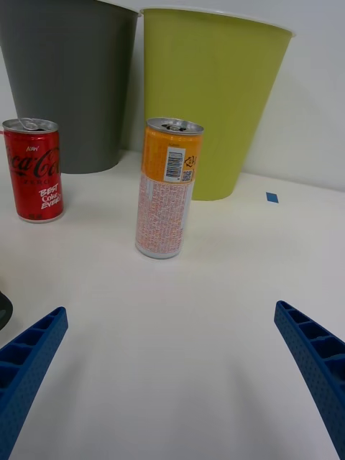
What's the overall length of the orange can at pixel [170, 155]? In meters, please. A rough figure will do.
It measures roughly 0.14 m.
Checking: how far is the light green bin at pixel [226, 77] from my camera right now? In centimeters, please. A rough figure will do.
Somewhere near 33 cm.
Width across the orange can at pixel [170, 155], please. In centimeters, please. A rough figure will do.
5 cm
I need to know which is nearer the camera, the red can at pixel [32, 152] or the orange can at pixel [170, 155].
The orange can is nearer.
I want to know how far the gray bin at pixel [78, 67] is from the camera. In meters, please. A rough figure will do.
Approximately 0.37 m.
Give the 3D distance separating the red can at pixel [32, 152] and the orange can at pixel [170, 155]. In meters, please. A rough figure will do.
0.14 m
